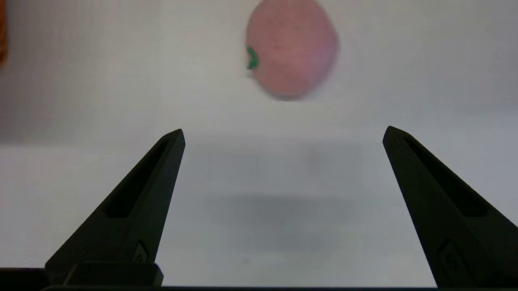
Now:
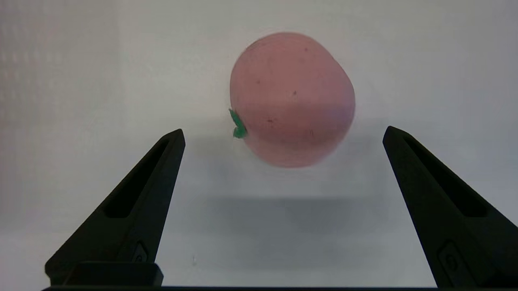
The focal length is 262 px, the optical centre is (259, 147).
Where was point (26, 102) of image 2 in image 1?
[76, 46]
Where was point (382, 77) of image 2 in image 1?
[356, 43]
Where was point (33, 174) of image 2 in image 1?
[77, 105]
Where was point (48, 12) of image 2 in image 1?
out of view
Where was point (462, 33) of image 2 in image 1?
[418, 13]
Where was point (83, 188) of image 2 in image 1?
[116, 119]
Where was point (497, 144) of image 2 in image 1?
[443, 101]
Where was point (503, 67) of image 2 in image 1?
[449, 41]
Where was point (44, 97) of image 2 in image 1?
[90, 43]
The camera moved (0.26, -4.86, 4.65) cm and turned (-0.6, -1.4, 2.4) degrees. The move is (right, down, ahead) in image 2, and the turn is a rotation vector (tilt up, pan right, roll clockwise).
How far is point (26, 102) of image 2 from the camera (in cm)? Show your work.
In image 1: (76, 46)
Lens distortion: small
Without the rotation = (76, 46) rotated by (0.6, 1.4, -2.4) degrees = (81, 52)
Parallax in x = 81 - 26 = 55 px
Pixels from centre = 81 - 259 = -178 px
Depth = (focal length * move right - pixels from centre * move ahead) / parallax = (262 * 0.26 - (-178) * 4.65) / 55 = (68.12 - (-827.7)) / 55 = 895.82 / 55 = 16.3 cm
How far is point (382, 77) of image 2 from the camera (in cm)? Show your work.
In image 1: (356, 43)
Lens distortion: small
Without the rotation = (356, 43) rotated by (0.6, 1.4, -2.4) degrees = (359, 35)
Parallax in y = 35 - 77 = -42 px
Pixels from centre = 35 - 147 = -112 px
Depth = (focal length * move down - pixels from centre * move ahead) / parallax = (262 * (-4.86) - (-112) * 4.65) / (-42) = (-1273.32 - (-520.8)) / (-42) = -752.52 / (-42) = 17.9 cm
